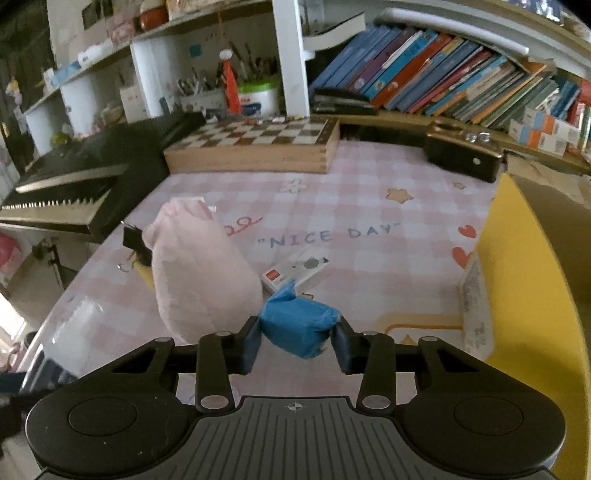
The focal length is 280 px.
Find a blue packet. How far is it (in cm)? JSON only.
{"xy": [297, 325], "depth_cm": 12.2}
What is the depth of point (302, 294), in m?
0.237
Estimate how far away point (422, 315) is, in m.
0.208
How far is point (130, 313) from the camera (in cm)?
23.4
